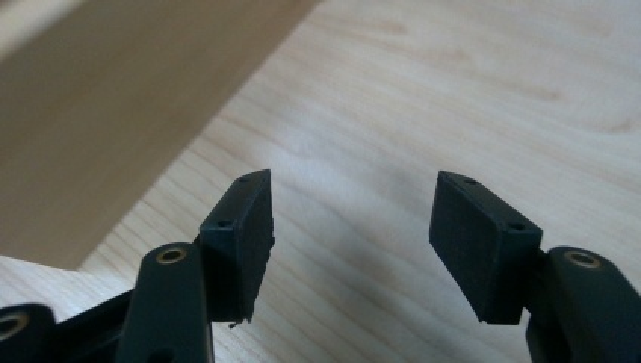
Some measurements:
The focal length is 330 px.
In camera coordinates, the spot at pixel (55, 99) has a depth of 91 millimeters.
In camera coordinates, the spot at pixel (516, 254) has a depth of 69 millimeters.
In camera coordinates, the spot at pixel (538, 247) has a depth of 68 millimeters.
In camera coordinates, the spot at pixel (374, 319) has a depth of 122 millimeters.
